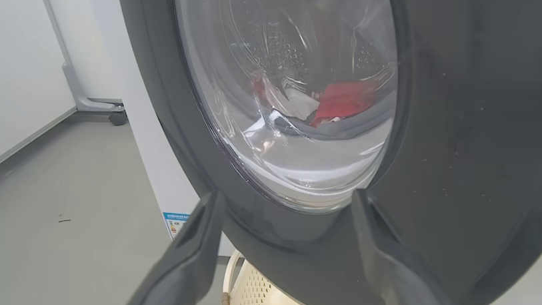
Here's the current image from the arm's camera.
[request] What's the depth to the point at 85,152?
[A] 878 millimeters [B] 587 millimeters
[reply] A
[request] What's the depth to the point at 79,172?
[A] 568 millimeters [B] 811 millimeters
[reply] B
[request] What's the depth to the point at 125,243?
[A] 641 millimeters [B] 406 millimeters
[reply] A
